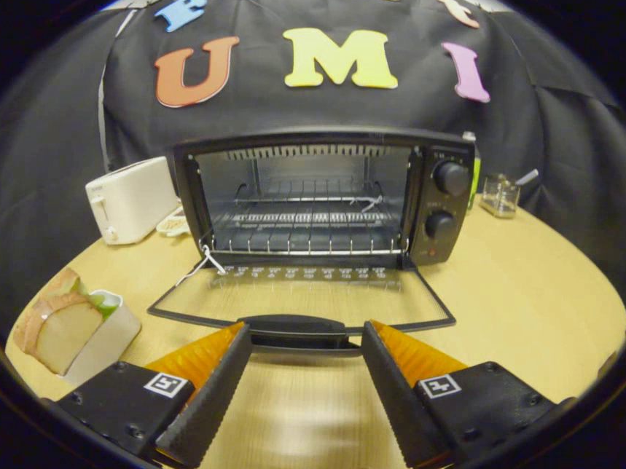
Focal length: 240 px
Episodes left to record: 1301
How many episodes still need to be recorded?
1301 episodes
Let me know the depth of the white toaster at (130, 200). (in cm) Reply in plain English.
The white toaster at (130, 200) sits about 35.6 centimeters away.
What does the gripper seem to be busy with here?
Opening or closing an oven door, or using the oven
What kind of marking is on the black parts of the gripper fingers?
Black and white square tags
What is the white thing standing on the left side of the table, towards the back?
It looks like a white pop-up toaster.
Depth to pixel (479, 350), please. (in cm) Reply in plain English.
Looks like 16.9 centimeters.
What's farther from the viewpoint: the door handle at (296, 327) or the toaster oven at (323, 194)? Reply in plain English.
The toaster oven is the farther one.
